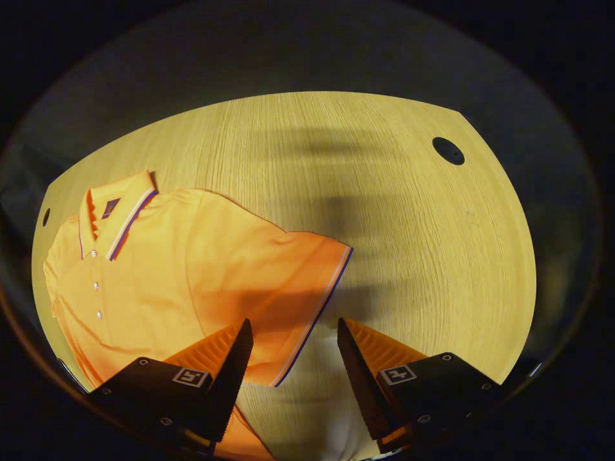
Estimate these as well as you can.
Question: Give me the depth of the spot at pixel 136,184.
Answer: 6.7 inches.

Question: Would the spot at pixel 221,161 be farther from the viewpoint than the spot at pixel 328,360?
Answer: Yes.

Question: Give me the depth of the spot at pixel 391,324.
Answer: 5.7 inches.

